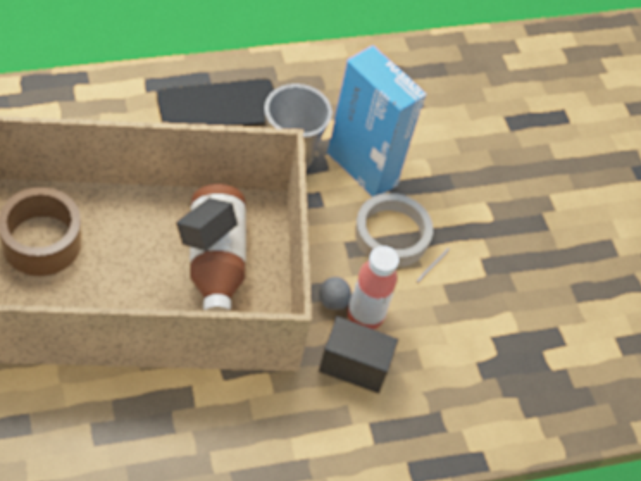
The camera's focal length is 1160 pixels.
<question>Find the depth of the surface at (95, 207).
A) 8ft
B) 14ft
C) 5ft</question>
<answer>C) 5ft</answer>
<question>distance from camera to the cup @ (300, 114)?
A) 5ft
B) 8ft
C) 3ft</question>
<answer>A) 5ft</answer>
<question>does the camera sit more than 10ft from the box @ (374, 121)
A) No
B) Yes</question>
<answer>A) No</answer>
